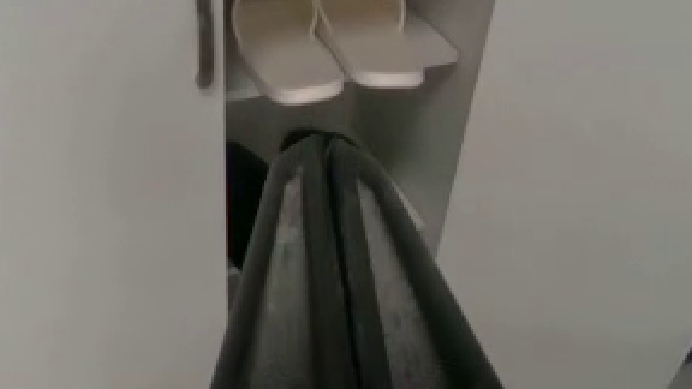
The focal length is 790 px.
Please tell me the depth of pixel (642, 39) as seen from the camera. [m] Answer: 0.577m
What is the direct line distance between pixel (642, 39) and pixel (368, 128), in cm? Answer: 34.4cm
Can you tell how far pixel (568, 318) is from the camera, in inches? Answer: 29.2in
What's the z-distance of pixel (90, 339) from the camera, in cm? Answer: 61.0cm
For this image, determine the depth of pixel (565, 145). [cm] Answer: 64.5cm
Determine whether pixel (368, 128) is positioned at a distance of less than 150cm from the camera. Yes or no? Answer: yes
